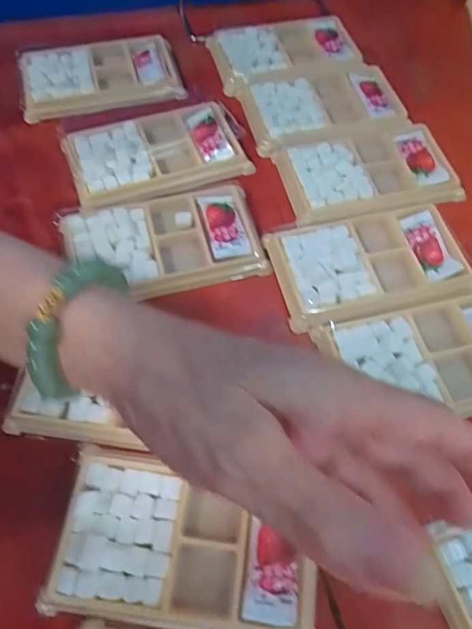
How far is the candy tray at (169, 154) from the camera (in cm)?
35.3
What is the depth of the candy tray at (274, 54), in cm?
42.8
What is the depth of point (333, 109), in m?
0.39
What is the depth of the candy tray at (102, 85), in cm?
39.3
